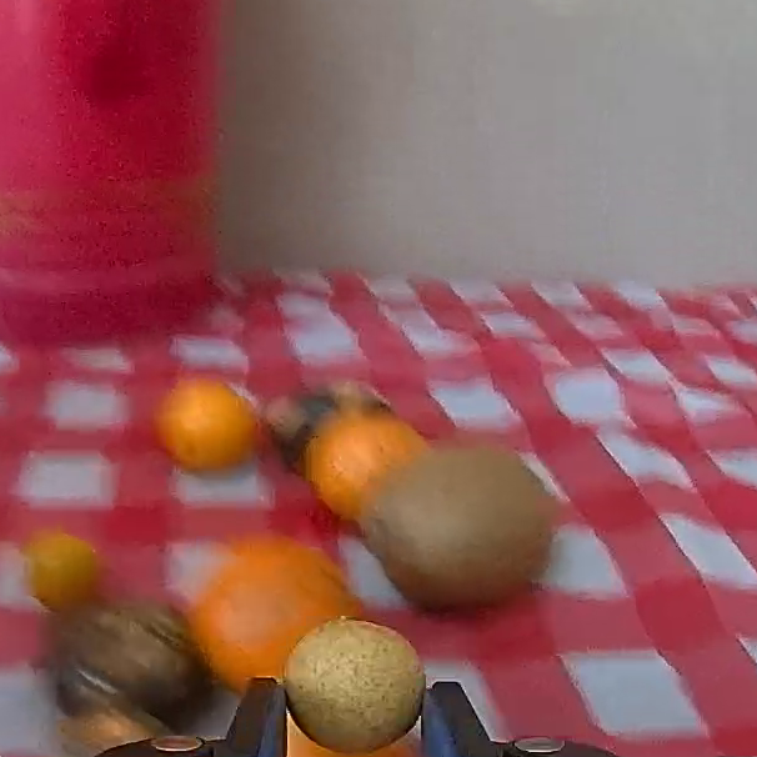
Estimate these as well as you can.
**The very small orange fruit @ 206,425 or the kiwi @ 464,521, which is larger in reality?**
The kiwi

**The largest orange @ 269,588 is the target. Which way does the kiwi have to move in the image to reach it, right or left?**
Left

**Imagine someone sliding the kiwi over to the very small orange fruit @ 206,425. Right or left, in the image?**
Left

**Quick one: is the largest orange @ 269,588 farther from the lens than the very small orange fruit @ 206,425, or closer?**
Closer

